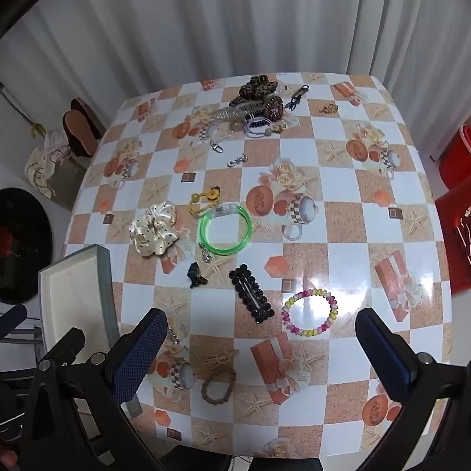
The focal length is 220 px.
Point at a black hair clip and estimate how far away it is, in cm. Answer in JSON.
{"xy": [245, 283], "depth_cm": 29.3}
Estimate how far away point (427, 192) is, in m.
0.305
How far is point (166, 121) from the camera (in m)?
0.416
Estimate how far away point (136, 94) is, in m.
0.610
